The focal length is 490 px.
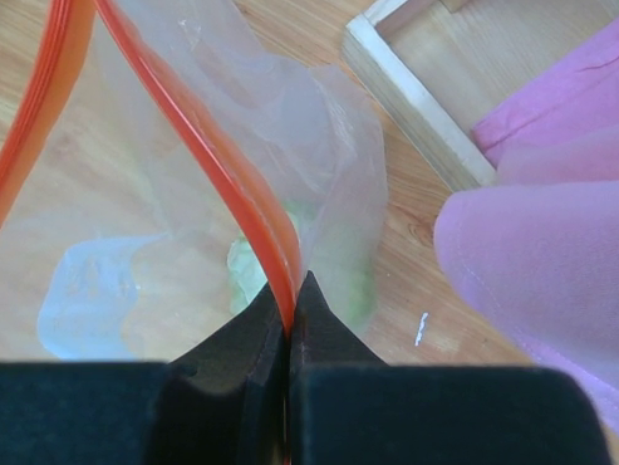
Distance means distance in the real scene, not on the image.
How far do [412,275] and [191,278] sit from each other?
16.9cm

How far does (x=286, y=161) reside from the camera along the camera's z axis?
0.367 m

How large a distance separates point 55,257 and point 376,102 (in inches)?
10.81

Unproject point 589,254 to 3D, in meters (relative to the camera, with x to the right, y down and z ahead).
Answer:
(0.075, 0.006, 0.128)

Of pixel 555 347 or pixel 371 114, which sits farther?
pixel 371 114

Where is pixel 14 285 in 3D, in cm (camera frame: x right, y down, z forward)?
(-22.2, 4.0, 36.8)

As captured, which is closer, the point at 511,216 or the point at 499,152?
the point at 511,216

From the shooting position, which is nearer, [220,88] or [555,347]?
[555,347]

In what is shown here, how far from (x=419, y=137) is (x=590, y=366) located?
0.773 ft

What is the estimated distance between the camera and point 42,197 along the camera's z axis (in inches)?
14.70

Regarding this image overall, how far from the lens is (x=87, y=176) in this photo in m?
0.376

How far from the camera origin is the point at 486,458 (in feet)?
0.098

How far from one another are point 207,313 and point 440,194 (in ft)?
0.662

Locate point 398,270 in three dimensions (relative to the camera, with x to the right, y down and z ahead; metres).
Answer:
(0.069, 0.029, 0.378)

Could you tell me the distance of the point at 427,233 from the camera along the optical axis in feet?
1.251

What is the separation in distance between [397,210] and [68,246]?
9.98 inches

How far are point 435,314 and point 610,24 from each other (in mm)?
277

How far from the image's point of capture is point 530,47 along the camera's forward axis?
1.279 feet

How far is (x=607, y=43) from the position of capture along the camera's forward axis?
38.5 cm

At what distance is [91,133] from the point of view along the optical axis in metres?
0.378

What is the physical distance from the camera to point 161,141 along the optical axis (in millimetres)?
378
